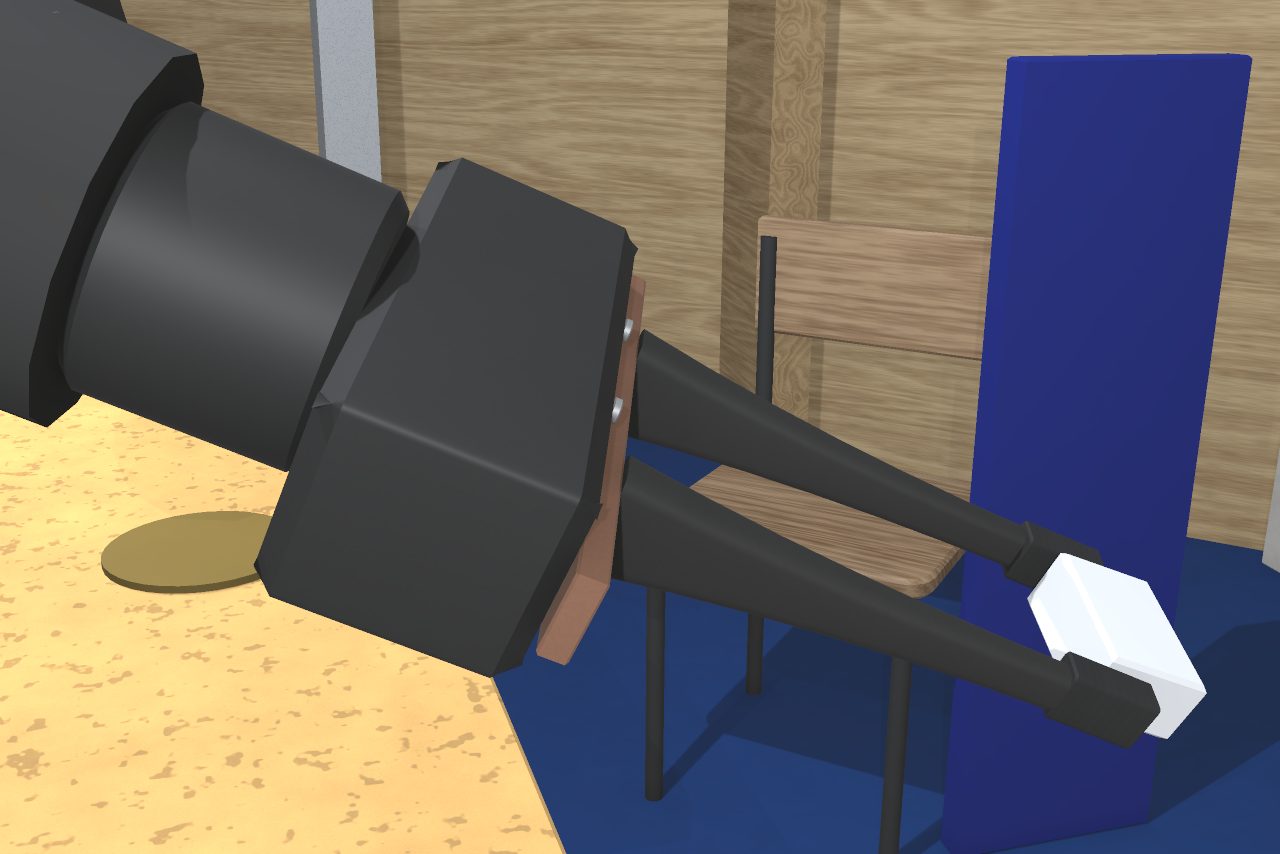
Which sits closer to the camera, the block at (1117, 632) or the coaster at (188, 553), in this frame? Reply in plain English.
The nearer one is the block.
More than 10 cm between the camera and the spot at (104, 214)?
yep
How far is it from the coaster at (188, 553) over to the spot at (1101, 754)? Use centimetres. Reply in plain English.
I'd say 166.9 cm.
From the camera's point of view, is the spot at (145, 567) or the spot at (1060, 334) farther away? Reply in plain English.
The spot at (1060, 334) is further away.
Which one is deeper in the image, the spot at (219, 579) or the spot at (365, 326)? Reply in plain English.
The spot at (219, 579) is further.
